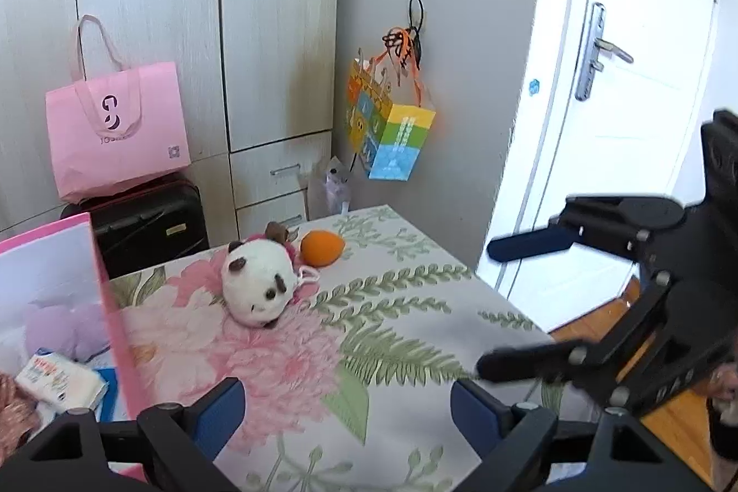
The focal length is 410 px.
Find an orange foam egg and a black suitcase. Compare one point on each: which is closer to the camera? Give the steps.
Orange foam egg: at (322, 247), depth ≈ 45.8 cm
Black suitcase: at (153, 222), depth ≈ 82.3 cm
Compare the depths: 45.8 < 82.3
Answer: orange foam egg
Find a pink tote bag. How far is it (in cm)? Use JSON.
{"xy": [116, 130], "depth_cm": 74.9}
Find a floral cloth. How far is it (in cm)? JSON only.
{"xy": [346, 387], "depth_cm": 34.9}
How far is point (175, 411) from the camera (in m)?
0.099
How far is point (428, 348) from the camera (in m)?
0.387
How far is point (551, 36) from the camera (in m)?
0.568
